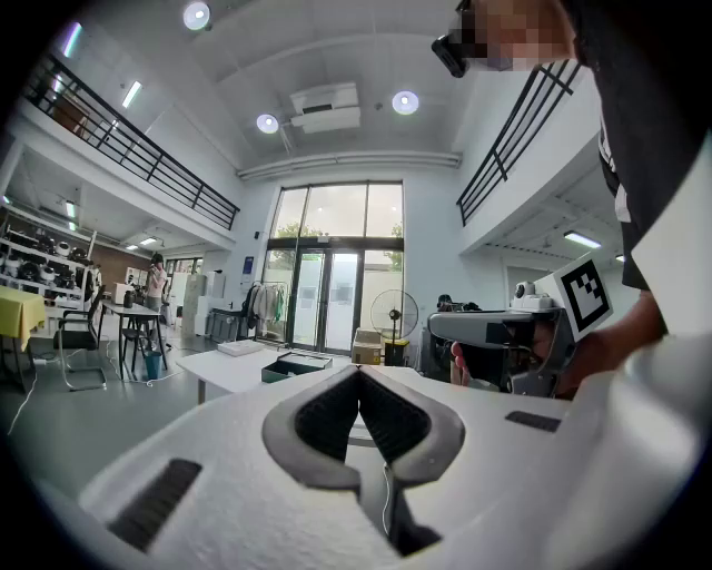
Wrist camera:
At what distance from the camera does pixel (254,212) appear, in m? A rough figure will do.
4.3 metres
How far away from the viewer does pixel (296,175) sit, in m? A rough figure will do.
4.3 metres
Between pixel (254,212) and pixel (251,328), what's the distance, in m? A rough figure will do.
3.3 metres
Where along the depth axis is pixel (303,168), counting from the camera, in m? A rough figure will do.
4.2 metres
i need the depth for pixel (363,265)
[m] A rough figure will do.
3.9 metres
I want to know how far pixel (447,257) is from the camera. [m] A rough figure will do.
3.4 metres
